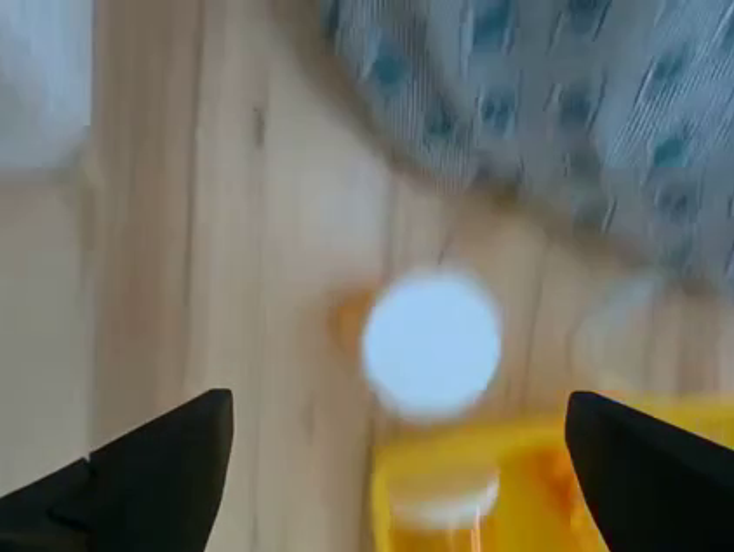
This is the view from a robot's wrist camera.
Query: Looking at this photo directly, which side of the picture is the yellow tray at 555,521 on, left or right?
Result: right
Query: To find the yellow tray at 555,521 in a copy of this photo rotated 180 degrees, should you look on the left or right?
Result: left
